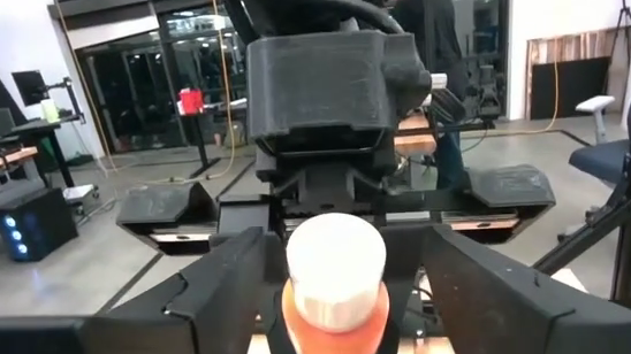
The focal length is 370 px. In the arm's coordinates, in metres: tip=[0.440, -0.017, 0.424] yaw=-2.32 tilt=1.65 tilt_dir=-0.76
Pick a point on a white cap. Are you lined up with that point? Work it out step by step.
White cap: at (337, 255)
Where the gripper would land if lowered vertically: (349, 244)
Offset right in the image ≈ -0.004 m
Offset up in the image ≈ -0.012 m
Image right, in the arm's axes = (cos(yaw), sin(yaw)) = (cos(-2.32), sin(-2.32)) = (-0.681, -0.732)
Image up, in the arm's axes = (-sin(yaw), cos(yaw)) = (0.732, -0.681)
Move = offset right * image right + offset up * image up = -0.004 * (-0.681, -0.732) + (-0.012) * (0.732, -0.681) = (-0.006, 0.011) m
Target = tip + move = (0.440, -0.017) + (-0.006, 0.011) = (0.434, -0.006) m
Length of the move = sqrt((-0.006)^2 + 0.011^2) = 0.013 m
Lined up (within 0.02 m)? 0.013 < 0.02, so yes
